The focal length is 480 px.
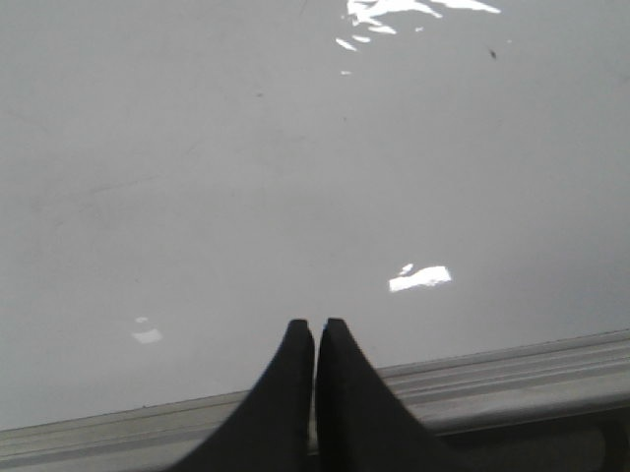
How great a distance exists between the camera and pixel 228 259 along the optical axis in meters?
0.155

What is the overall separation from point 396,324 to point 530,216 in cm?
5.2

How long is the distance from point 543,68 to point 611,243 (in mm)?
57

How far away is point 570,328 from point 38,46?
197 mm

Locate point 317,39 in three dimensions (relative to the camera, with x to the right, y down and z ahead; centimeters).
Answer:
(0.1, -5.7, 15.8)

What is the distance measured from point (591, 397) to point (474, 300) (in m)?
0.041

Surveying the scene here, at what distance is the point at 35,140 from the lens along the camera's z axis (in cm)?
16.7

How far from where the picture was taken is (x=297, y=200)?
0.154m

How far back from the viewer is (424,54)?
154mm

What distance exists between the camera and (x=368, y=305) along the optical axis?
150mm

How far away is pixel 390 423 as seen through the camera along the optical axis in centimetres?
7.3

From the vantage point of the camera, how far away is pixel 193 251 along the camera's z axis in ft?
0.513

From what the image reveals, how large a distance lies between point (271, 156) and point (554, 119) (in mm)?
89

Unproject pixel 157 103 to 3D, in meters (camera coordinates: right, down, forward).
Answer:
(-0.052, -0.038, 0.162)

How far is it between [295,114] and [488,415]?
0.353 feet

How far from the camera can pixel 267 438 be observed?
0.222 feet

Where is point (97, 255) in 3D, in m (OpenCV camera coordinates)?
(-0.071, 0.013, 0.160)

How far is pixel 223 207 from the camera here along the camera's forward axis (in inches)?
6.16
